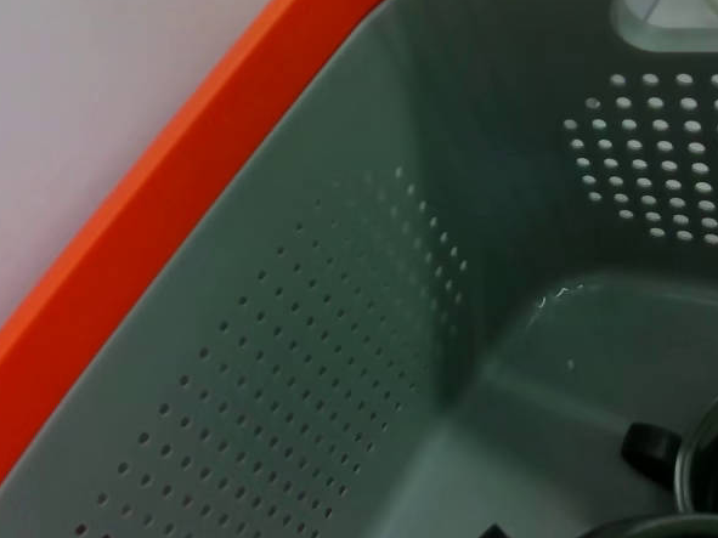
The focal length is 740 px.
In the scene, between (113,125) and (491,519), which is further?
(491,519)

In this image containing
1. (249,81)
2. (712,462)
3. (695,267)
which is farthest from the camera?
(695,267)

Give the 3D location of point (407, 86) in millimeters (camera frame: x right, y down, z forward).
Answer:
(16, -62, 251)

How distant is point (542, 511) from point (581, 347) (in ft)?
0.23

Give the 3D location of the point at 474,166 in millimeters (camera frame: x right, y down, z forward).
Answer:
(44, -39, 283)

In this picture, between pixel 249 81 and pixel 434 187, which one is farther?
pixel 434 187

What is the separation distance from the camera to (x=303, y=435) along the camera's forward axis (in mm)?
273

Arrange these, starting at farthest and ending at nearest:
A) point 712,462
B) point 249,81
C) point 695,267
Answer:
point 695,267 > point 712,462 > point 249,81

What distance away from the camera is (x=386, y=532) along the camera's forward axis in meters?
0.32

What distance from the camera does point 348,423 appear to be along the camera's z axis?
0.950 ft

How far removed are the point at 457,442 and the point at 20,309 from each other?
0.20 m

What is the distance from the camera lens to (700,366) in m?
0.29

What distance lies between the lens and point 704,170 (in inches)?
10.10

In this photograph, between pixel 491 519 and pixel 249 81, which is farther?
pixel 491 519

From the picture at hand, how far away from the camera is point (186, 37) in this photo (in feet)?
0.75

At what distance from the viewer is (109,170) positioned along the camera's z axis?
0.22 meters

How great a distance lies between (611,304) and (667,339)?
2.8 cm

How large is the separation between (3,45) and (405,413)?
203mm

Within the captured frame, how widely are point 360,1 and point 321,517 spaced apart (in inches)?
7.60

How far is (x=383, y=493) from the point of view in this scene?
31.8 centimetres

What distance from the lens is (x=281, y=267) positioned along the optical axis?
24.1cm

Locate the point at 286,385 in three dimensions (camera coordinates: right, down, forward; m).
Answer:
(-0.026, 0.041, 0.260)

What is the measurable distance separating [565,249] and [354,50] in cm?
14.2
